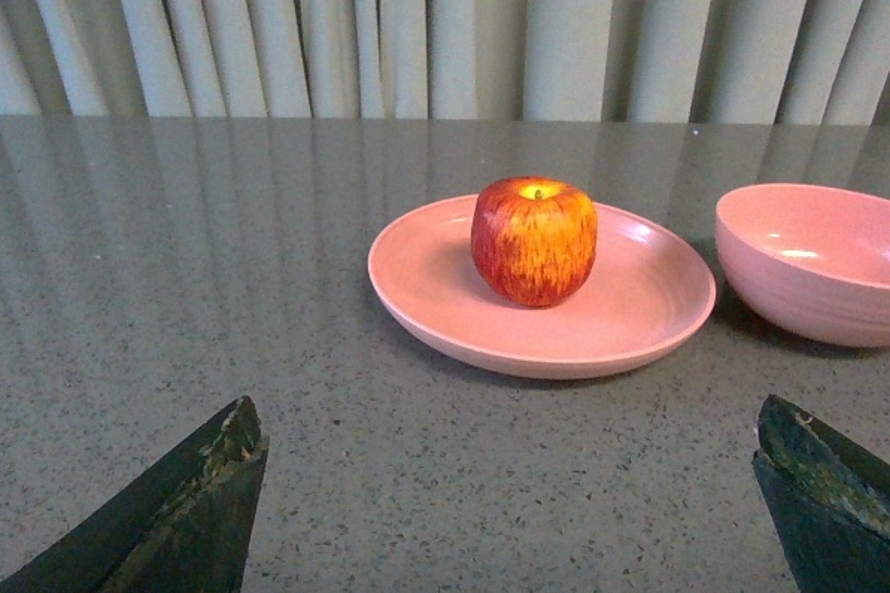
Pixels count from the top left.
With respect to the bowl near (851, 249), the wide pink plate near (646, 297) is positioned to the left in the frame.
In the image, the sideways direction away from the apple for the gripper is left.
